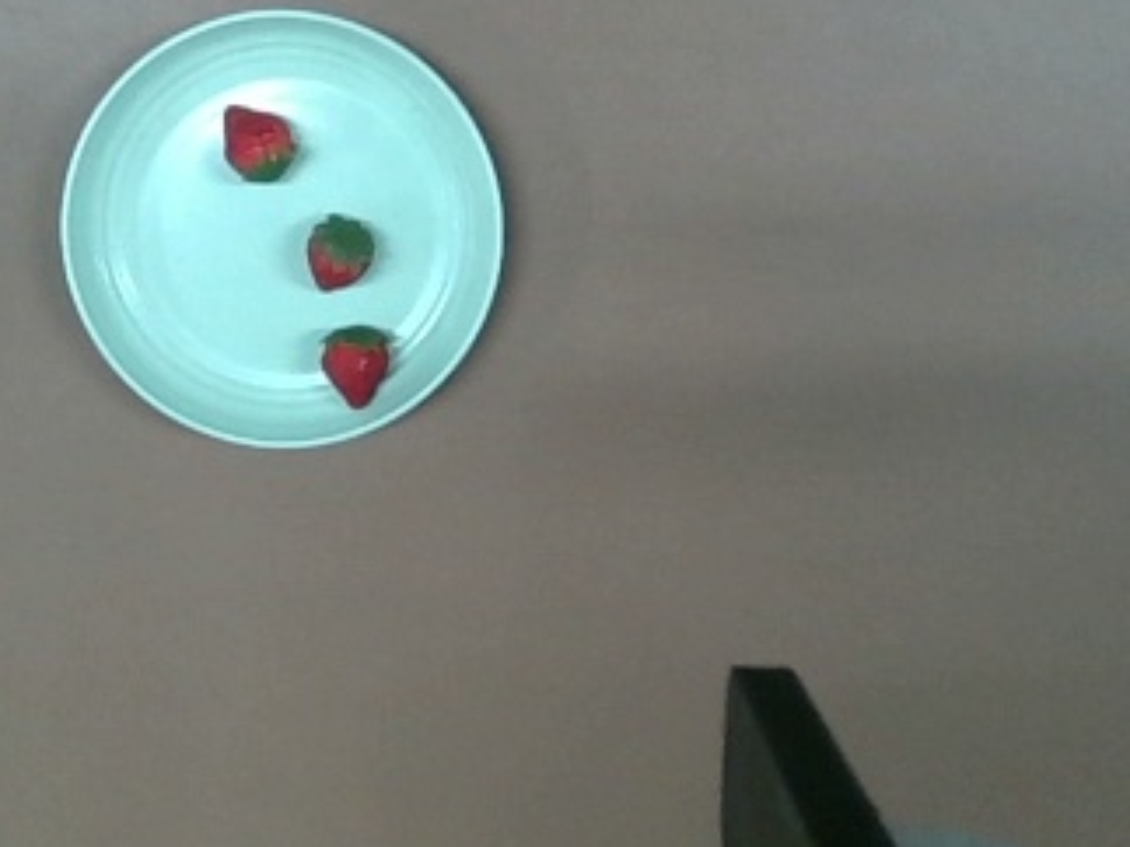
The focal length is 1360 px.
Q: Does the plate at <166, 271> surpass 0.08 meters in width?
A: yes
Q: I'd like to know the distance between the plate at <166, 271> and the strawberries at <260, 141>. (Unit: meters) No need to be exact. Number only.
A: 0.08
